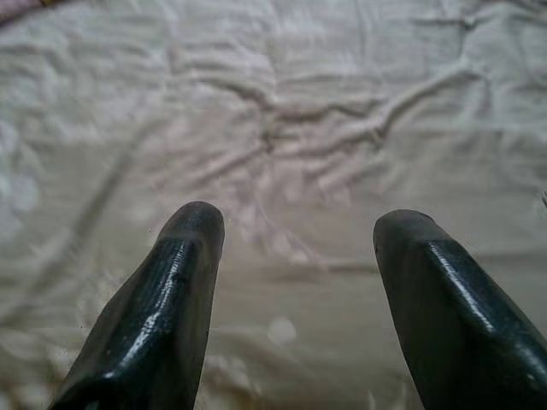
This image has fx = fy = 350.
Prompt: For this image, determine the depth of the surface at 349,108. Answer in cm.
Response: 41.8 centimeters.

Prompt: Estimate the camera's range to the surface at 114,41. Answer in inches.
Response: 19.8 inches.

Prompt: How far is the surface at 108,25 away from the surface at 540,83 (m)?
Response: 0.614 meters.

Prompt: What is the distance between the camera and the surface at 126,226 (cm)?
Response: 33.3 centimeters.

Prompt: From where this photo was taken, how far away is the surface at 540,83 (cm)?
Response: 43.6 centimeters.

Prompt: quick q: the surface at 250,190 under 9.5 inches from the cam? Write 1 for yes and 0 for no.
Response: 0

